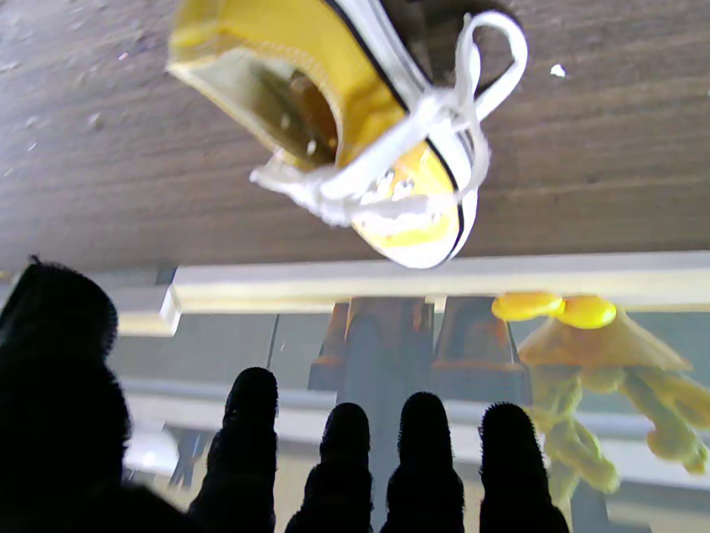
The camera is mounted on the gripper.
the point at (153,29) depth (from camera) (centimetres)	19.1
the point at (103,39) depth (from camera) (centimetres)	19.9
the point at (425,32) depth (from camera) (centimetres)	18.0
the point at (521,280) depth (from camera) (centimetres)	35.9
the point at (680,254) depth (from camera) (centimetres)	33.3
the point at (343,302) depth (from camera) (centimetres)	40.6
